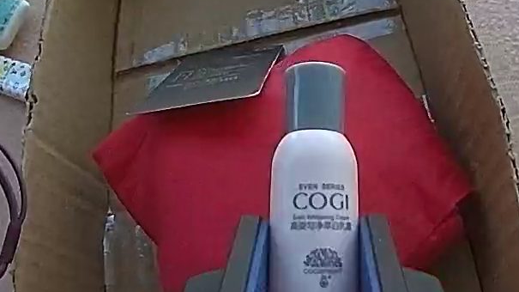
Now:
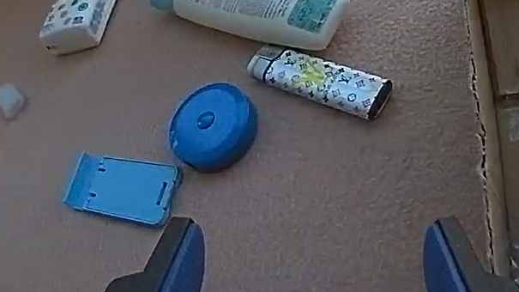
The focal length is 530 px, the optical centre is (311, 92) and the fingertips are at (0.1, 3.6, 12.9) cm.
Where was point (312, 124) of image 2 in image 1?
out of view
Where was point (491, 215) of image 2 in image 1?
[30, 167]
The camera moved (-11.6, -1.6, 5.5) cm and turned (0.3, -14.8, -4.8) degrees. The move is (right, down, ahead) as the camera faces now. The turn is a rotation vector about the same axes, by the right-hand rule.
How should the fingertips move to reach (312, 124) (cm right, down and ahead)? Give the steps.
Same point in image 1: out of view, so can't triangulate
Depth by eye ≈ 27.0 cm
Right of the camera = (x - centre x) · depth / focal length = (312 - 311) · 27.0 / 530 = 0.1 cm
Down from the camera = (y - centre y) · depth / focal length = (124 - 92) · 27.0 / 530 = 1.6 cm
From the fingertips = (right, down, depth) - fingertips = (0.1, 1.6, 27.0) - (0.1, 3.6, 12.9) = (0.0, -2.0, 14.1) cm
Would the fingertips close on that exact spot? no
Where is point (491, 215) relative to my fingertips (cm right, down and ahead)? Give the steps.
Same point in image 1: (30, 167)
Lens distortion: too large to triangulate
Depth by eye ≈ 15.1 cm
Right of the camera ≈ 5.4 cm
Down from the camera ≈ 3.7 cm
From the fingertips = (right, down, depth) - fingertips = (5.4, 3.7, 15.1) - (0.1, 3.6, 12.9) = (5.3, 0.1, 2.2) cm
Would the fingertips close on that exact spot? no
